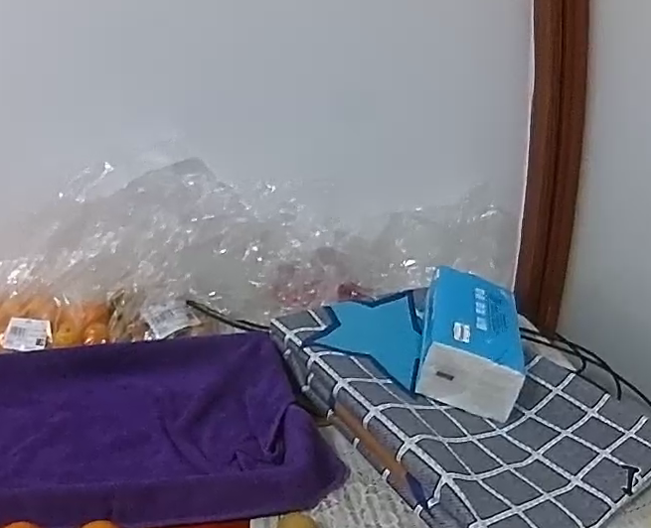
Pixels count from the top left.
The camera's distance to pixel column 377, row 266 is greater than its distance to pixel column 31, row 323 by 12.3 cm.
From where the picture was taken, pixel column 374, row 167 is about 74.6 cm away.
The distance between the camera and pixel column 40, row 129 comes out to 63.3 cm.
From where the picture was taken, pixel column 479, row 324 is about 52.7 cm away.
As far as I can tell, pixel column 31, row 35 is 59.5 cm from the camera.
